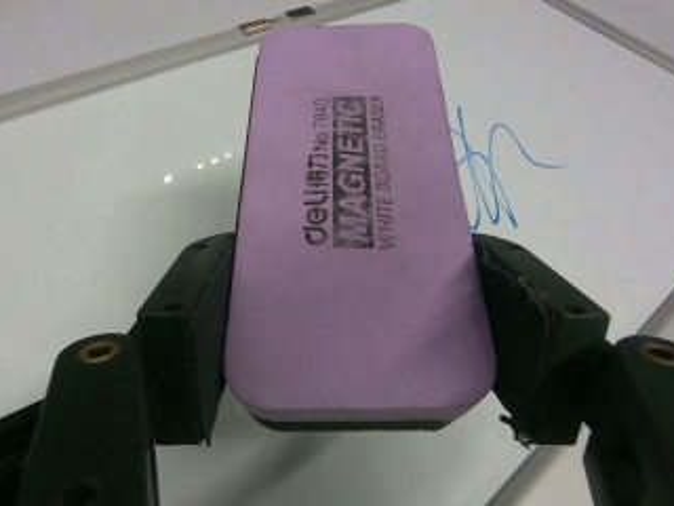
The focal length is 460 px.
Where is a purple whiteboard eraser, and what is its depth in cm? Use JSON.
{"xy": [361, 346], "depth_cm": 8.2}
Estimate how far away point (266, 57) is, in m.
0.128
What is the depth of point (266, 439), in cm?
14.2
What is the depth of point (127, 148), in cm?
20.4
